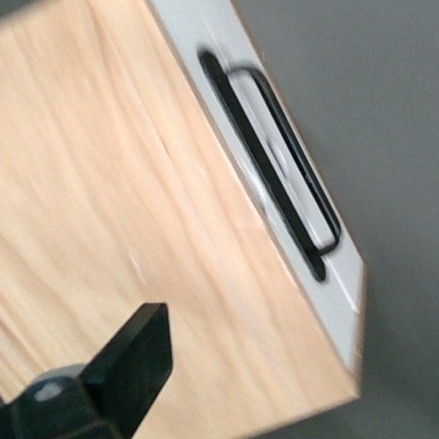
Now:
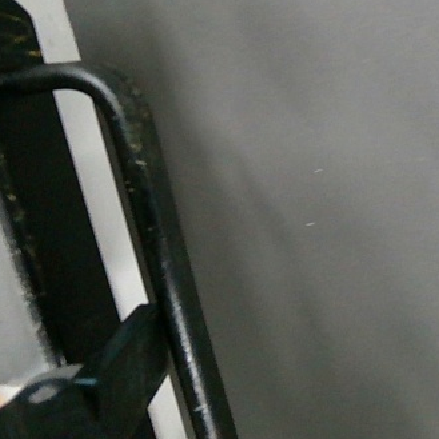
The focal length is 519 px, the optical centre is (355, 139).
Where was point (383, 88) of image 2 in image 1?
out of view
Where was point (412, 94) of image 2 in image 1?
out of view
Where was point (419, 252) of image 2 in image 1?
out of view
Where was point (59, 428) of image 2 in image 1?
on the gripper
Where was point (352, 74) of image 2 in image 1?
out of view
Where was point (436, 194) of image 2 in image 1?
out of view
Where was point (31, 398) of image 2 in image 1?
on the gripper
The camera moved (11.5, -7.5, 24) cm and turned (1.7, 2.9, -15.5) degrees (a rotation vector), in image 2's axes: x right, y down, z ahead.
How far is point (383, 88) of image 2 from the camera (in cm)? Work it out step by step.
Same point in image 1: out of view, so can't triangulate
Estimated depth ~ 28.3 cm
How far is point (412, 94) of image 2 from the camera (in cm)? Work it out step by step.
Same point in image 1: out of view, so can't triangulate
Estimated depth ~ 28.2 cm
